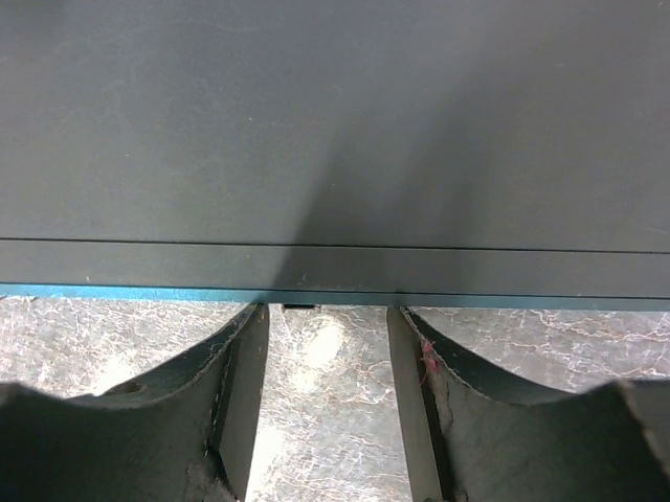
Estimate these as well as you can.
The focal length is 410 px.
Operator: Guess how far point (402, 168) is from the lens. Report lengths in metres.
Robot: It's 0.124 metres away.
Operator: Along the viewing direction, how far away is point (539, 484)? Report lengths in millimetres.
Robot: I'd say 48 millimetres.
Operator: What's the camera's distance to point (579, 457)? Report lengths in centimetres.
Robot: About 4.0 centimetres.
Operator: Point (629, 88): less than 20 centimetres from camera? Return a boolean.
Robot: true
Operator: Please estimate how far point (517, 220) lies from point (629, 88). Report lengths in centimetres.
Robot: It comes to 4.8 centimetres.
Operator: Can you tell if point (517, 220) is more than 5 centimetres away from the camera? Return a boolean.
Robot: true
